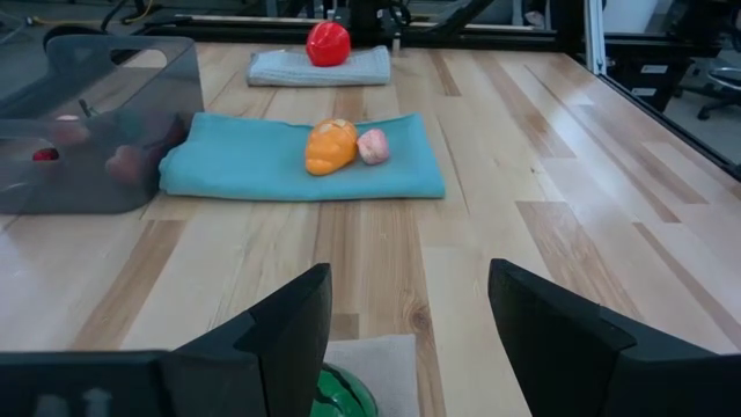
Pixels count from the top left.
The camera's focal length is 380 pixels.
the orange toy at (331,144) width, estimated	4.4 centimeters
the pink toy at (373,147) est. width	2.7 centimeters
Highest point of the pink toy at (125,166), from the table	4.8 centimeters
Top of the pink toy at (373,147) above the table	3.5 centimeters
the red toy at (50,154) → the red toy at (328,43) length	34.6 centimeters
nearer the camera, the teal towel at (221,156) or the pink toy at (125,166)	The pink toy
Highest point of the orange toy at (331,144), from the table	4.1 centimeters
